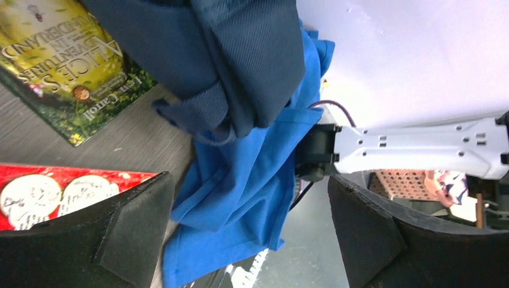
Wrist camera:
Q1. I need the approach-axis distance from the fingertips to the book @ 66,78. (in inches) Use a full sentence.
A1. In the pointing direction, the distance still to close between the jaws and the book @ 66,78 is 6.1 inches.

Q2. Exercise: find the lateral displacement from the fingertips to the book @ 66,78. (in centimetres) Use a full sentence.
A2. The TCP must translate sideways to align with the book @ 66,78, by 20.4 centimetres to the left.

